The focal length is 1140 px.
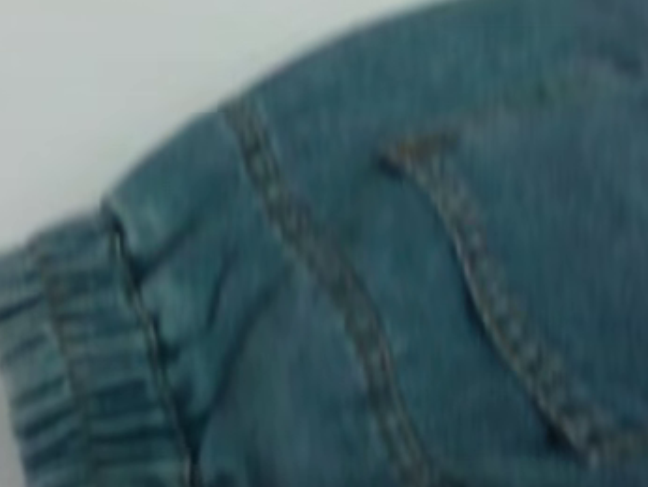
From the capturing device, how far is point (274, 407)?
0.275m

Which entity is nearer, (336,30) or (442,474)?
(442,474)

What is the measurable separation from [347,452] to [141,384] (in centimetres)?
5.2

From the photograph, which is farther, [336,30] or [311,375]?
[336,30]

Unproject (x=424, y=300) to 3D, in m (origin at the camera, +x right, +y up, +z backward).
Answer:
(0.026, -0.015, -0.300)

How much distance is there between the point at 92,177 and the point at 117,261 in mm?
55

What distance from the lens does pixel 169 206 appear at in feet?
0.988

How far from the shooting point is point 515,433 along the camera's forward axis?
0.283 m

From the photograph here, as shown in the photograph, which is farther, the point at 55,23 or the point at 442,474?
the point at 55,23

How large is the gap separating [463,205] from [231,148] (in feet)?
0.214

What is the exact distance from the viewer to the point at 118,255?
28.7 centimetres

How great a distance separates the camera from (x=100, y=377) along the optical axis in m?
0.271

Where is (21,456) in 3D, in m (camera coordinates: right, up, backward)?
(-0.071, -0.050, -0.261)

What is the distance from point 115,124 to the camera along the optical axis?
0.345 metres

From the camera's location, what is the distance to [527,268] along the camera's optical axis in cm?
30.9

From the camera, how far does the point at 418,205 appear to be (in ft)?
1.033

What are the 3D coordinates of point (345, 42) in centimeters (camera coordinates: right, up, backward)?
(0.6, 6.0, -35.0)

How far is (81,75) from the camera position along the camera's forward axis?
1.173ft

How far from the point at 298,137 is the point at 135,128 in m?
0.054

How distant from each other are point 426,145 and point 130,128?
8.9 cm

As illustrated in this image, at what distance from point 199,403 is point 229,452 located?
1.4 centimetres
